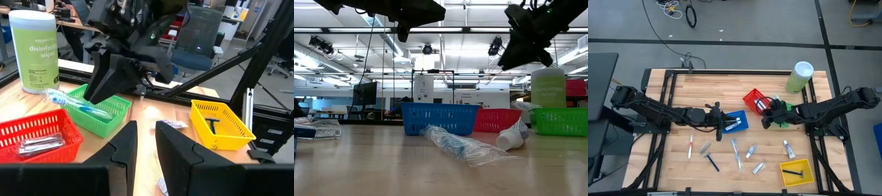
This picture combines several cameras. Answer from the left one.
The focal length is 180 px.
Query: Given the gripper's current pointing direction, how far ahead of the fingertips is the wrapped blue toothbrush @ [78, 106]?
[A] 14.3 cm
[B] 28.4 cm
Result: [B]
Query: I want to know the distance between the gripper fingertips and the red basket @ [26, 135].
[A] 135.0 cm
[B] 268.8 cm
[C] 67.8 cm
[D] 34.1 cm
Result: [D]
Query: Could you estimate how far the green basket @ [100, 127] is from the camera?
[A] 165.2 cm
[B] 38.9 cm
[C] 80.1 cm
[D] 18.8 cm
Result: [B]
Query: Does reaching the green basket @ [100, 127] mean moving the hand left or right?
[A] left
[B] right
Result: [A]
